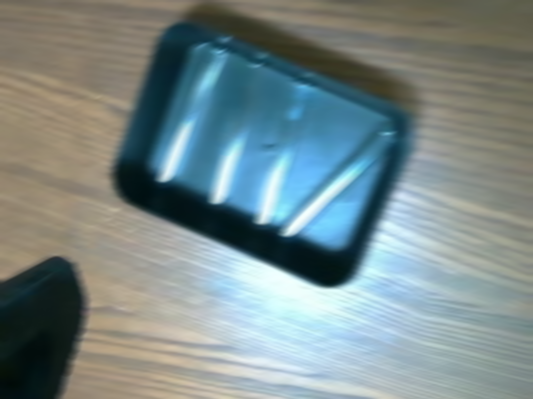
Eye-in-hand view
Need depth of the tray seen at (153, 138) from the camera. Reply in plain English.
I'd say 0.348 m.

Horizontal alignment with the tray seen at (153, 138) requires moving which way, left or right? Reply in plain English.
Left, that's it.

